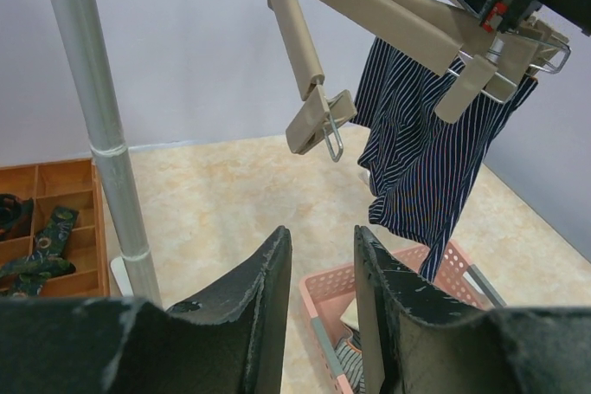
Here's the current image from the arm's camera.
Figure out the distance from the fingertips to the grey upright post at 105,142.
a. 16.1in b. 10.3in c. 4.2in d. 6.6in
d
